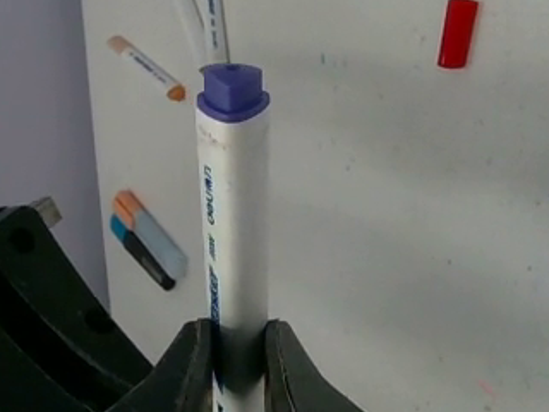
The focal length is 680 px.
Roughly how far is the point at x=225, y=376 from the point at x=62, y=227 in the actual scene? [centimeters] Answer in JSON.
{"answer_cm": 63.9}
Could you work out the distance between the point at x=469, y=381 and the point at x=424, y=383? [centimeters] Answer in JSON.
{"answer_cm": 3.2}
The point at x=162, y=35 to the point at x=218, y=112, how far? [centimeters] Answer in JSON.
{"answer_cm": 43.9}
How far away from the viewer does the point at x=218, y=112 sit? [centimeters] Answer in JSON.
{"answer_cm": 11.6}
Let me know the depth of the point at x=424, y=383. [centimeters] Answer in JSON.
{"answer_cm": 37.0}
